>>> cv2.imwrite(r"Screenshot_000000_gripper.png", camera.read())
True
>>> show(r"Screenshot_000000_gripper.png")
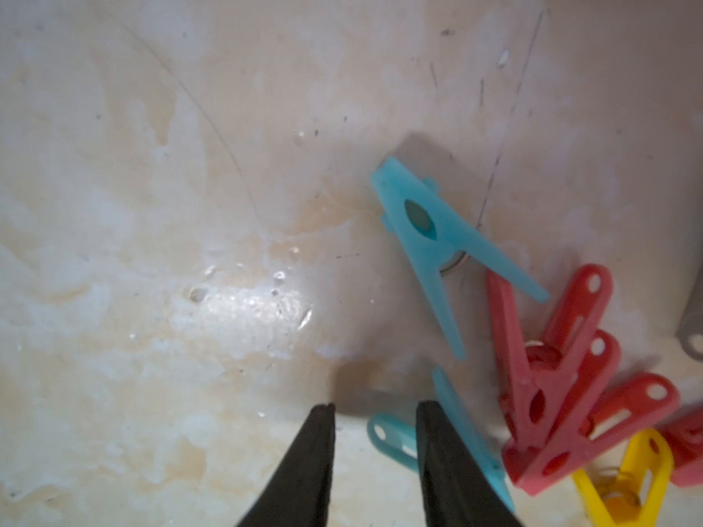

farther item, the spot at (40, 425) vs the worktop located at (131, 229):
the spot at (40, 425)
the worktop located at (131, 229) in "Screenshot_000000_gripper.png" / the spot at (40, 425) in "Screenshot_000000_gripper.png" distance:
3.4 inches
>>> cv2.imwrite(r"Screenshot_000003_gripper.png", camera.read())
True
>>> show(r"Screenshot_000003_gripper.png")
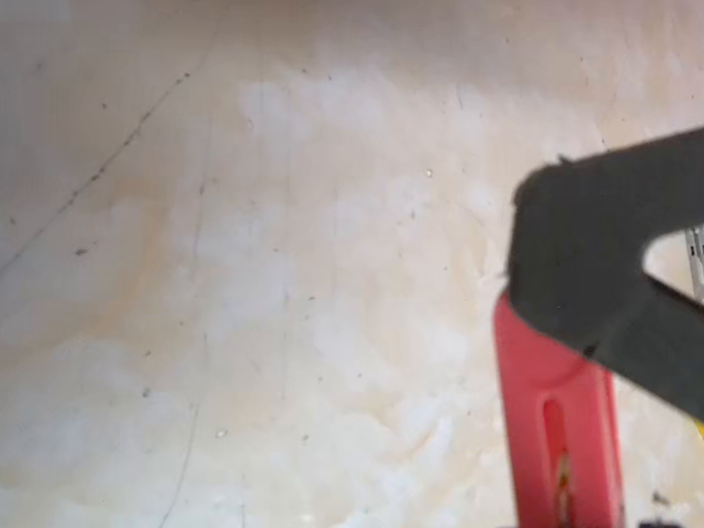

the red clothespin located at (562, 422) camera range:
3.1 inches
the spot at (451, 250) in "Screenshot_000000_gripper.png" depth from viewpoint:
2.9 inches
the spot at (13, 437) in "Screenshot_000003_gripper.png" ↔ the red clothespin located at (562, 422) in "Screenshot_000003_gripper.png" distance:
5.0 inches
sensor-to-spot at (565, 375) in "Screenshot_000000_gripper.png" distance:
3.2 inches
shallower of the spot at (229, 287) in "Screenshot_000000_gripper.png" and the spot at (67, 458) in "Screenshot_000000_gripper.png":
the spot at (229, 287) in "Screenshot_000000_gripper.png"
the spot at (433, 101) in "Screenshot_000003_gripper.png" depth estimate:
9.1 inches
